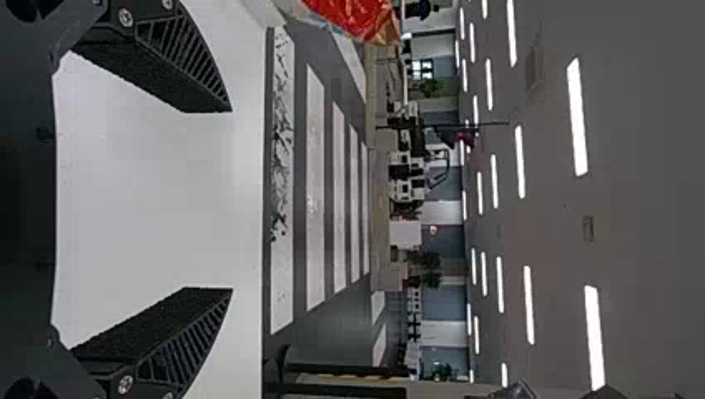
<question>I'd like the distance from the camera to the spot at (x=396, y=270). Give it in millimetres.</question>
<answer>The spot at (x=396, y=270) sits about 6885 mm away.</answer>
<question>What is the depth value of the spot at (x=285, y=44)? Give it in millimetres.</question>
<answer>The camera is 2800 mm from the spot at (x=285, y=44).</answer>
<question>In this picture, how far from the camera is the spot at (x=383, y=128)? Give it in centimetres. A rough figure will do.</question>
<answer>685 cm or so.</answer>
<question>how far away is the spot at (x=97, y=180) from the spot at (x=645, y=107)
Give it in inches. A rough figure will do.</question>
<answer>Estimated: 135 in.</answer>
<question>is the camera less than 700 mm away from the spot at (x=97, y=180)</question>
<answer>Yes</answer>
